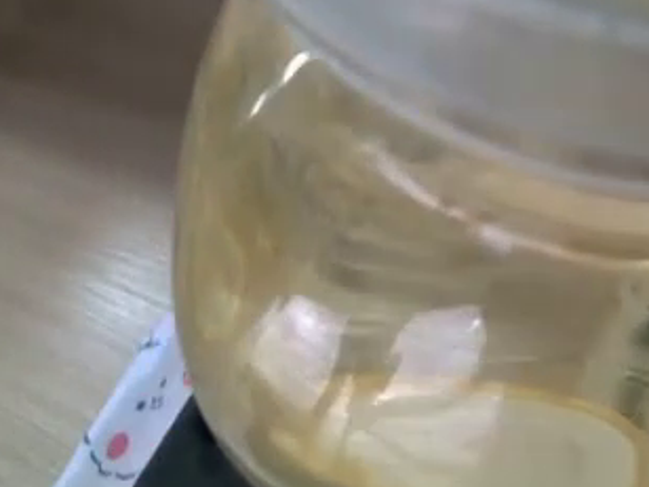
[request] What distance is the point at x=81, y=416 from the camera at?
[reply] 39.5 centimetres
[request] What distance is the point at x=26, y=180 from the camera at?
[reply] 52.4 centimetres
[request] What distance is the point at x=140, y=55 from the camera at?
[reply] 57.8 centimetres
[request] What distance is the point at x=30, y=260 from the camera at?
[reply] 47.5 centimetres
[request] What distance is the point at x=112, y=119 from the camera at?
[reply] 53.8 centimetres
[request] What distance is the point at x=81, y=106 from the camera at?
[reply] 55.6 centimetres
